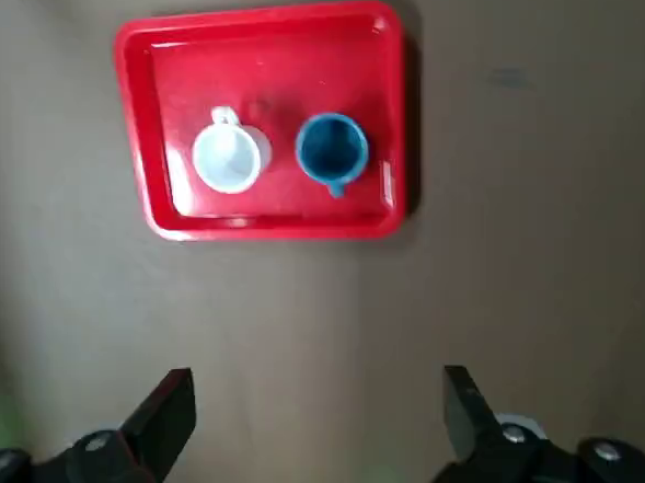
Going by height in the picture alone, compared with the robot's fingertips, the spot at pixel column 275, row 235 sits higher.
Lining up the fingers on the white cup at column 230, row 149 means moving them 12.8 centimeters to the left and 10.0 centimeters up.
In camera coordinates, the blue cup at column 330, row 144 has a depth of 50.7 centimeters.
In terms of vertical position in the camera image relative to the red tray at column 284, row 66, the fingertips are further down.
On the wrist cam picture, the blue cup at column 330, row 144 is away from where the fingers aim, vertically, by 10.6 centimeters up.
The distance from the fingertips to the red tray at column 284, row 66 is 41.6 centimeters.
